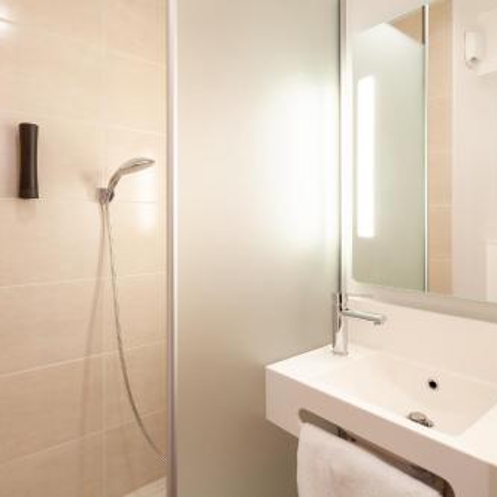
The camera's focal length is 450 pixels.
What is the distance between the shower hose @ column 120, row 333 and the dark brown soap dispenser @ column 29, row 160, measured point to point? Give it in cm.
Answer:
Approx. 57.7 centimetres.
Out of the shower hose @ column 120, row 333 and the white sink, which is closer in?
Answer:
The white sink.
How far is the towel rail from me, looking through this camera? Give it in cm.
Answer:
Approx. 90.1 centimetres.
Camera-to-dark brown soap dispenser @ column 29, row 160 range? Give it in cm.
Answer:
Approx. 118.3 centimetres.
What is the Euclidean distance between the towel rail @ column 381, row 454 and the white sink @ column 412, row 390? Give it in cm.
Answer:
Approx. 17.4 centimetres.
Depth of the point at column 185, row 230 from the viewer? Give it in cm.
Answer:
Approx. 87.7 centimetres.
